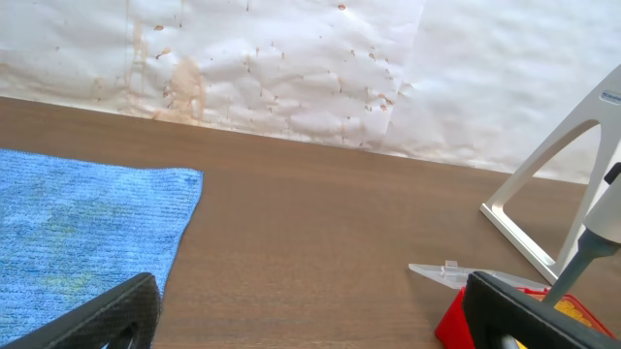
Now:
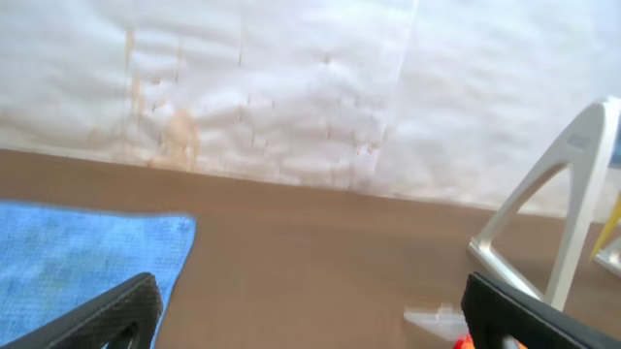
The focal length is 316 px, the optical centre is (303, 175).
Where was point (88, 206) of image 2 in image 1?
[94, 156]
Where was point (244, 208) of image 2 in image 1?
[252, 163]
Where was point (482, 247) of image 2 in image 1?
[495, 209]
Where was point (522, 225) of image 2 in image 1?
[537, 188]
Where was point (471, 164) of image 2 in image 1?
[488, 125]
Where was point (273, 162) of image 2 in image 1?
[282, 117]
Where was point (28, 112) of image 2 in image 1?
[28, 59]
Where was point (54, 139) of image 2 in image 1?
[57, 88]
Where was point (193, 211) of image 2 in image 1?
[200, 165]
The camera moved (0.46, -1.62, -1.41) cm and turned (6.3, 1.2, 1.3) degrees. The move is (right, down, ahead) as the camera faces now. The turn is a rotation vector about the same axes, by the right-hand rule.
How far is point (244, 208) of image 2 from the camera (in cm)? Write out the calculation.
In image 1: (252, 163)
Lens distortion: small
Without the rotation = (252, 163) rotated by (-6.3, -1.2, -1.3) degrees = (245, 199)
Parallax in y = 199 − 208 = -9 px, too small to triangulate
Depth ≈ 52.5 cm
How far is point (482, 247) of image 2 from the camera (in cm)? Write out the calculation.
In image 1: (495, 209)
Lens distortion: small
Without the rotation = (495, 209) rotated by (-6.3, -1.2, -1.3) degrees = (490, 240)
Parallax in x = 490 − 482 = 8 px, too small to triangulate
Depth ≈ 52.4 cm
